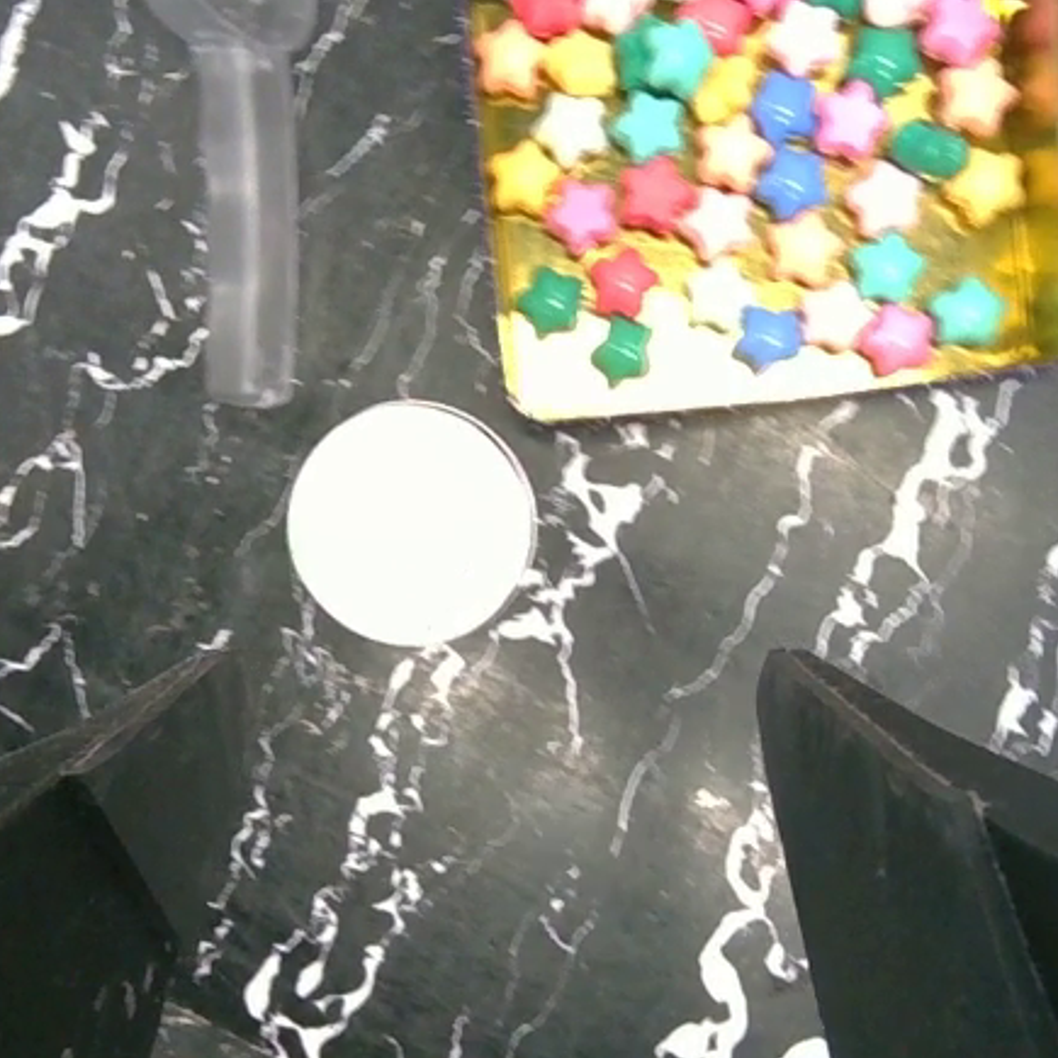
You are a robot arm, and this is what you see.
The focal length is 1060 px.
Question: Tell me the width of the white round lid in the real world.
Answer: 3.3 in.

Question: Camera-to-scoop seen at (237, 8) range?
Answer: 14.0 in.

